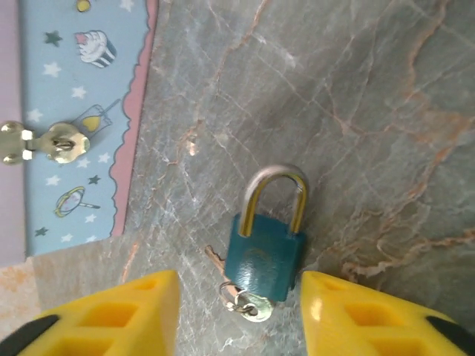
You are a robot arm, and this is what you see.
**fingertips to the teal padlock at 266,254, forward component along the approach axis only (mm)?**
5 mm

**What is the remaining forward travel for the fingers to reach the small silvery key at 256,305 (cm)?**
0.6 cm

